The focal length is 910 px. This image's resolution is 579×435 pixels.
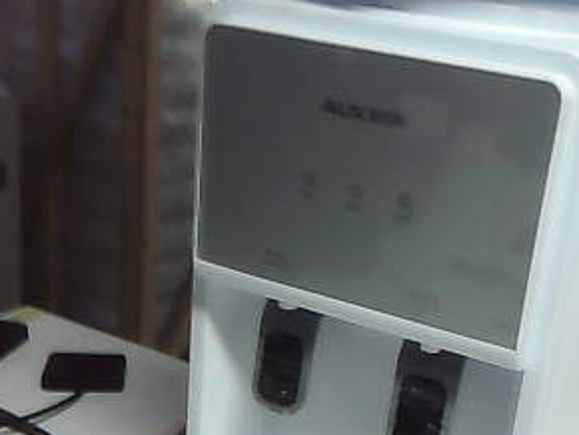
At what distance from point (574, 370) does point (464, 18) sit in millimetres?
236

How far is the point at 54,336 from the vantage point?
1.029 meters

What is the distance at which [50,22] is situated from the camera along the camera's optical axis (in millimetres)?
2550

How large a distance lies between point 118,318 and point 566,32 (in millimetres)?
2338

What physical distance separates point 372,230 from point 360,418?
0.156 metres

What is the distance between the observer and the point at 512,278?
0.492 meters

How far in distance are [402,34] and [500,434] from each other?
249 mm

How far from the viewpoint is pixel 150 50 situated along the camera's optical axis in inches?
93.83

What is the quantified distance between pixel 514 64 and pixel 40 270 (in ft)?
8.127

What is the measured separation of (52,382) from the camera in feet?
2.999

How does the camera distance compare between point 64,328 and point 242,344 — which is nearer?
point 242,344

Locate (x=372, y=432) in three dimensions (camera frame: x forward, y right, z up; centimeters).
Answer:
(61.8, 5.6, -14.9)

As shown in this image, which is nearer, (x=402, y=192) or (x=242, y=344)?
(x=402, y=192)

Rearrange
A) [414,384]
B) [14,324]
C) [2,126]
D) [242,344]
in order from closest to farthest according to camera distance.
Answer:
[414,384] → [242,344] → [14,324] → [2,126]

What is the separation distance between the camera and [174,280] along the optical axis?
2.760m

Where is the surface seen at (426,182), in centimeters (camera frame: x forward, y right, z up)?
(51.1, 7.7, 2.0)

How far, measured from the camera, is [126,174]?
8.316ft

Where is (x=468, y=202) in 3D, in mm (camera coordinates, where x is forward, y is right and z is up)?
(499, 99, 9)

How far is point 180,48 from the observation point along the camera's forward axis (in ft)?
8.091

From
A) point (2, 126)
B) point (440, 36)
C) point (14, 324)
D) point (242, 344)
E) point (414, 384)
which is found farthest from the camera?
point (2, 126)

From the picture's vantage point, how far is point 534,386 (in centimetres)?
51.3

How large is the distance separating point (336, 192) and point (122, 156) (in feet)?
6.742

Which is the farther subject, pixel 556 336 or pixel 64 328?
pixel 64 328
